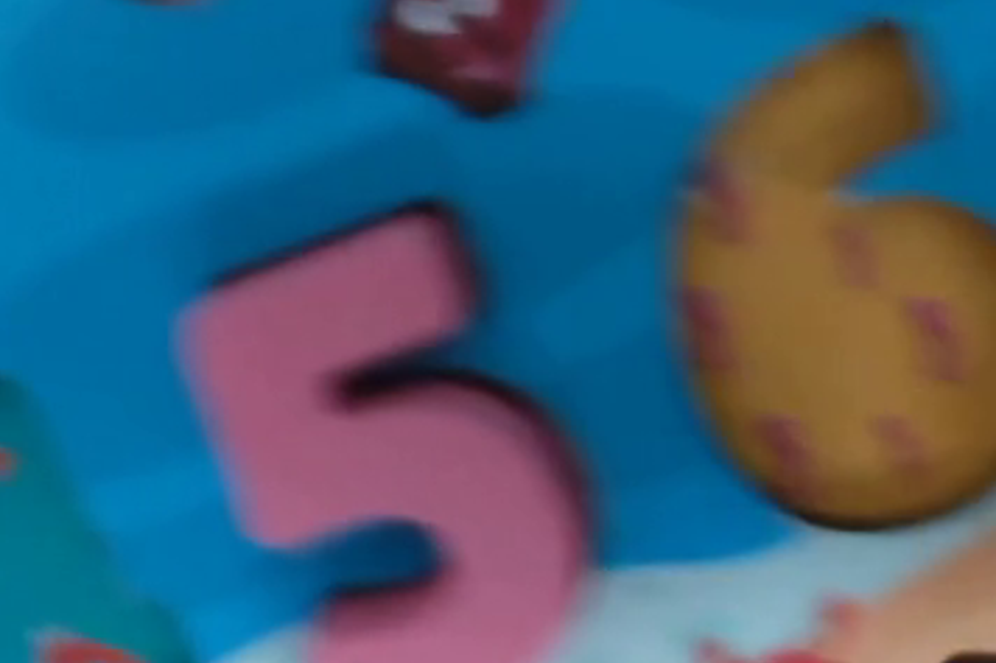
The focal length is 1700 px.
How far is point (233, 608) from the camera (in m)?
0.147
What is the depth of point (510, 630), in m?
0.139
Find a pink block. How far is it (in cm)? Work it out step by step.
Location: (325, 457)
Endpoints: (256, 536), (535, 414)
Apparent size = √((535 - 256)² + (536 - 414)²) = 305 px
True size ≈ 2.4 cm
Depth = focal length · true size / apparent size = 1700 · 2.4 / 305 = 13.4 cm
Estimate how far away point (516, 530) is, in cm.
13.6
